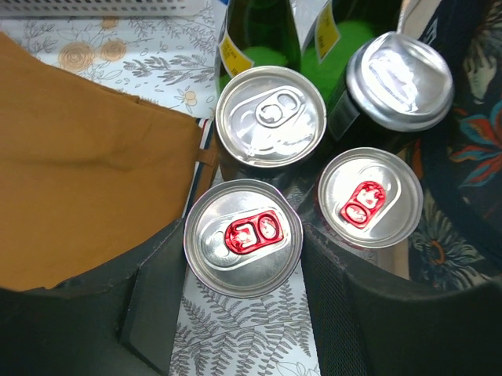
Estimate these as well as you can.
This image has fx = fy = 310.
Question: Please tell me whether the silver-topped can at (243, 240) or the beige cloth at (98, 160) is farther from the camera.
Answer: the beige cloth

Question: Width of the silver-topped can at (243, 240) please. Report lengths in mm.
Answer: roughly 48 mm

